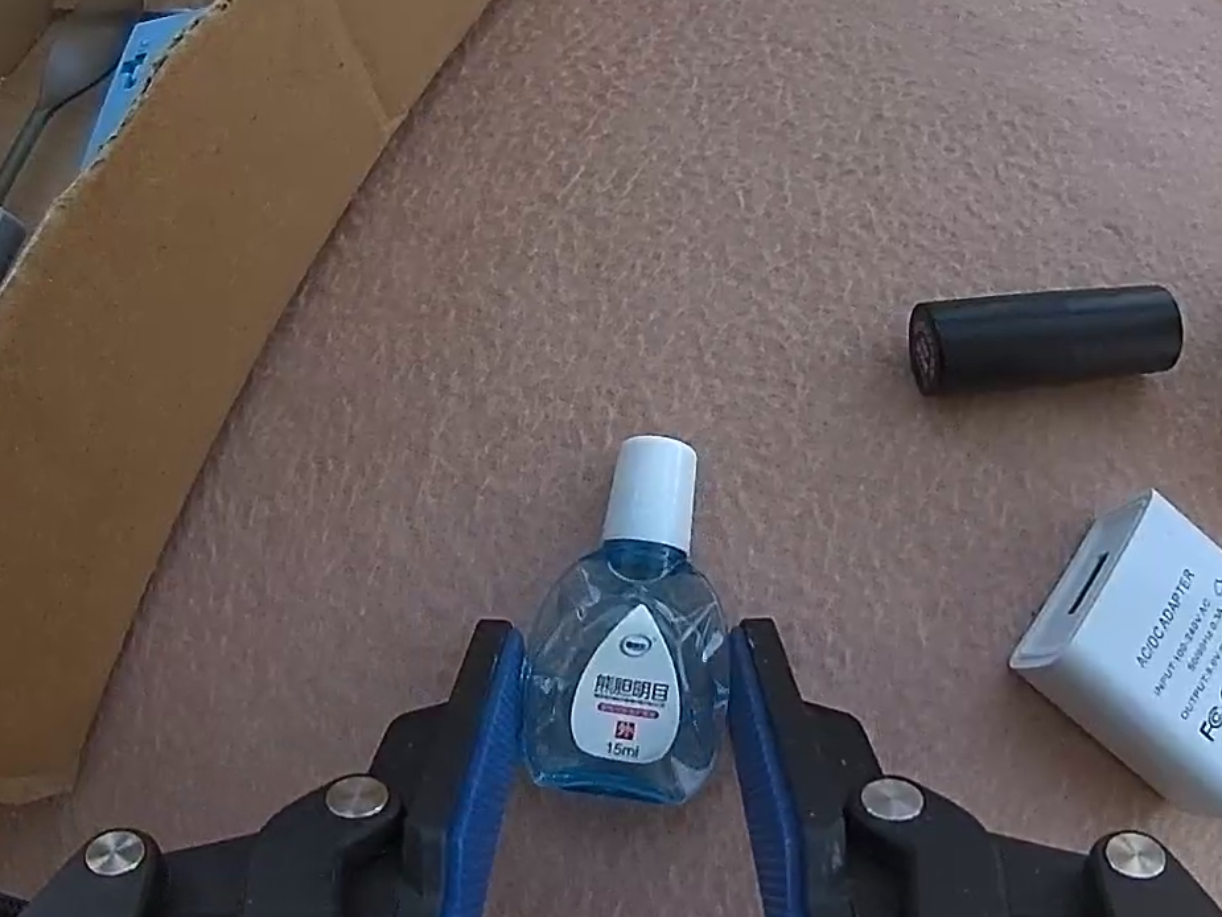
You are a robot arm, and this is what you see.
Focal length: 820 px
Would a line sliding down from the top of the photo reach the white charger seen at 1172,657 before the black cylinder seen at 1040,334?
No
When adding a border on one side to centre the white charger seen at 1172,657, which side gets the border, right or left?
Right
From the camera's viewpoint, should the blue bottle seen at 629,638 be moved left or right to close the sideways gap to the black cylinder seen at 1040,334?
Right
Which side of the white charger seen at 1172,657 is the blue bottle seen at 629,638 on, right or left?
Left
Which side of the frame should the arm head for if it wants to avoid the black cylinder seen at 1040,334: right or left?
Left
